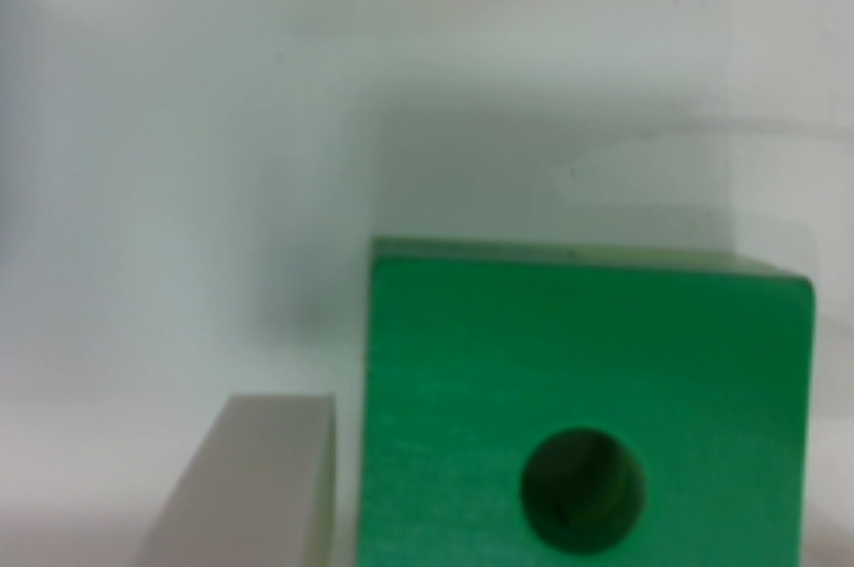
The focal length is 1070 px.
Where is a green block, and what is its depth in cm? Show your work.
Pixel: (586, 404)
Edge pixels: (369, 403), (806, 421)
Size in pixels = √((806 - 369)² + (421 - 403)²) = 437 px
Real size ≈ 5.6 cm
Depth = focal length × real size / size in pixels = 1070 × 5.6 / 437 = 13.7 cm
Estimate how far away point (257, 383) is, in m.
0.168
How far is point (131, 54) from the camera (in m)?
0.167
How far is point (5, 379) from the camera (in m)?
0.167
